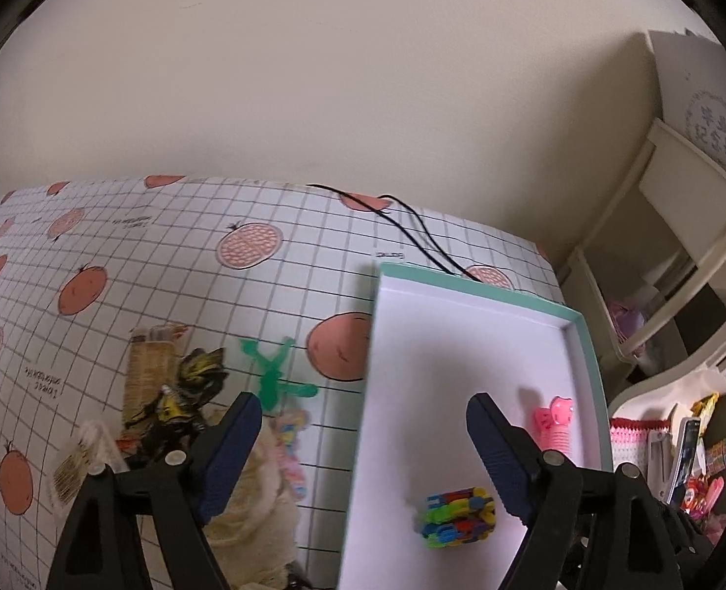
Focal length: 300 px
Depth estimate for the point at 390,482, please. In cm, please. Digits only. 17.3
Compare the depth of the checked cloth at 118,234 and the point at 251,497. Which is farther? checked cloth at 118,234
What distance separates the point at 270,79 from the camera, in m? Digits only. 0.294
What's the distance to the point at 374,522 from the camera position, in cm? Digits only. 15.4
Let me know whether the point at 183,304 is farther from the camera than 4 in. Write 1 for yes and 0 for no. 1
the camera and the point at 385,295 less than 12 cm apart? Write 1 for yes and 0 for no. 0
